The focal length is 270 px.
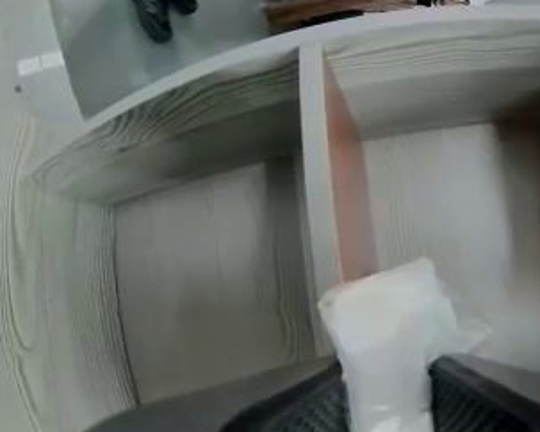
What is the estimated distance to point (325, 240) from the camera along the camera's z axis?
10.8 cm

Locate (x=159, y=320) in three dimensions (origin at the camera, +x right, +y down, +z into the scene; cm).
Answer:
(-13.4, 11.6, 32.1)

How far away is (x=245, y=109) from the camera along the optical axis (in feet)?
0.604

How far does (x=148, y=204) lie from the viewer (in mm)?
340

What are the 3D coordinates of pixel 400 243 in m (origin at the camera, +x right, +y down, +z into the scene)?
(0.107, 0.024, 0.208)

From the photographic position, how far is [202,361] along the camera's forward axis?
29.1 centimetres

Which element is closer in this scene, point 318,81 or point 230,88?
point 318,81

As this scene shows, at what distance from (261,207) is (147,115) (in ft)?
0.423

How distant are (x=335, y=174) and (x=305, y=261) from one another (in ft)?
0.456

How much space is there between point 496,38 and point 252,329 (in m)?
0.300

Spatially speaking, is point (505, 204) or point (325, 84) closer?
point (325, 84)

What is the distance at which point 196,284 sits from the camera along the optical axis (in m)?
0.298

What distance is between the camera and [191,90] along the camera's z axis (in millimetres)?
160

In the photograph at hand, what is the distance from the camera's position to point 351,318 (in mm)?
79

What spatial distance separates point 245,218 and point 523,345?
0.945 feet

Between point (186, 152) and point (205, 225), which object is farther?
point (205, 225)

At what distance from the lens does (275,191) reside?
267mm
